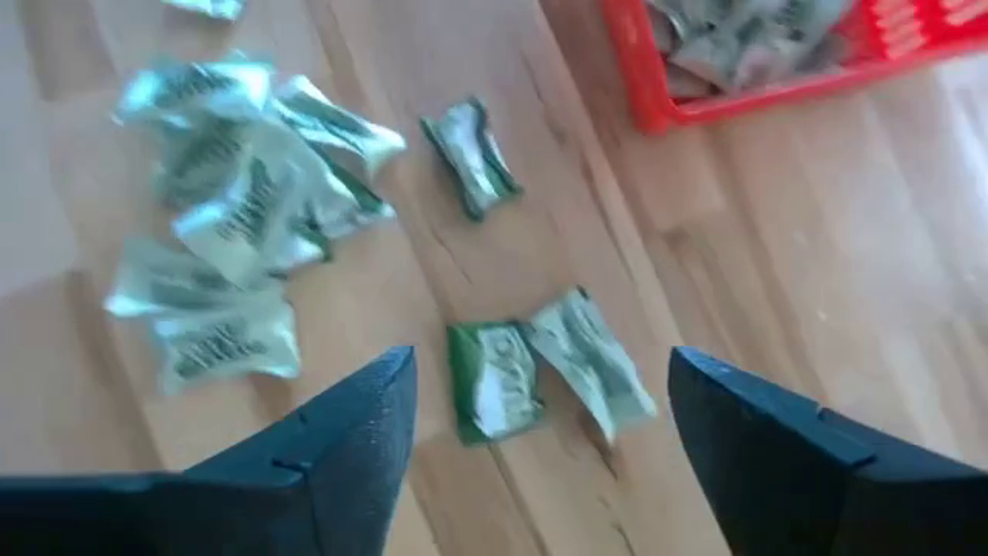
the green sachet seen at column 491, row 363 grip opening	3 cm
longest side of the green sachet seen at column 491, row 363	5 cm
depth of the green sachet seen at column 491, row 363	21 cm
